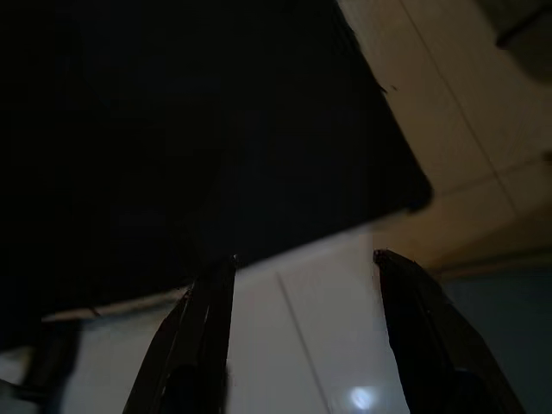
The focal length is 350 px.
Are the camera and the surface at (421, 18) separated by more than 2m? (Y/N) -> N.
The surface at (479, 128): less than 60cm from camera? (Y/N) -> N.
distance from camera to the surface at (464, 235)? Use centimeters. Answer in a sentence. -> The surface at (464, 235) is at a depth of 82cm.
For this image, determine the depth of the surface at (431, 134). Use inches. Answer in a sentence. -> The camera is separated from the surface at (431, 134) by 35in.
